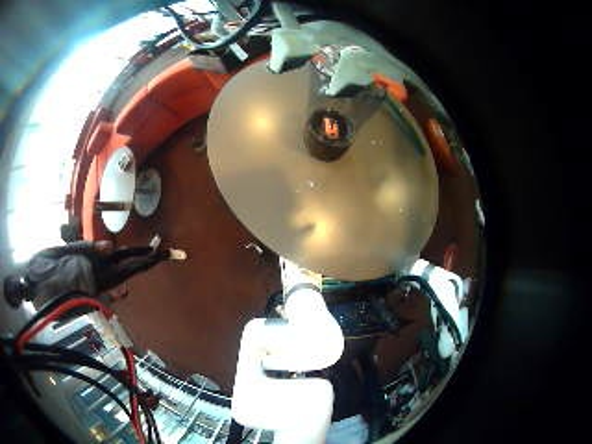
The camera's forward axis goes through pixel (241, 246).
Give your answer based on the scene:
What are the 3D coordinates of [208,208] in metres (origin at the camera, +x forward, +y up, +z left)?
(1.279, 0.369, 0.307)

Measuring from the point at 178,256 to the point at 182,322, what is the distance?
3.241 ft

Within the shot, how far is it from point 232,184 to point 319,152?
0.818ft

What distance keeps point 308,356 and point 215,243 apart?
4.022 ft

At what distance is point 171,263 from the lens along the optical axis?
1.53 meters

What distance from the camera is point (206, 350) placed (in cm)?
164.0

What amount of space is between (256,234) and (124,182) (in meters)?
1.41

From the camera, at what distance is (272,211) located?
1.190ft

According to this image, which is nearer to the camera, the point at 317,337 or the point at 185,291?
the point at 317,337

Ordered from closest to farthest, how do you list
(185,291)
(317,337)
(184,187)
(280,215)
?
1. (317,337)
2. (280,215)
3. (184,187)
4. (185,291)

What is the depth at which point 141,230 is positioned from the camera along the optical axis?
1.62m

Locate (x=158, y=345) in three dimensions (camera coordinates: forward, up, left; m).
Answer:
(2.058, -1.905, 1.583)

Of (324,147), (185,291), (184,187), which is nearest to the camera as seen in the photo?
(324,147)

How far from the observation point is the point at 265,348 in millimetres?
179

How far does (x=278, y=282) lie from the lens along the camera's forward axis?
1208 millimetres

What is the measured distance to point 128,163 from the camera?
93.9cm

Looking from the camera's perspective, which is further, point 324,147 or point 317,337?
point 324,147

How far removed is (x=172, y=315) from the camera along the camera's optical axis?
170.0 cm

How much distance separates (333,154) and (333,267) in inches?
11.48

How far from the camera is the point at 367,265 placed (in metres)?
0.30

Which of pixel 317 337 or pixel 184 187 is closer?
pixel 317 337

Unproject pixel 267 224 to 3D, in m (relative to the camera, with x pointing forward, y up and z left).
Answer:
(0.374, 0.060, -0.074)

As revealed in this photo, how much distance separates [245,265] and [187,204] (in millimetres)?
847
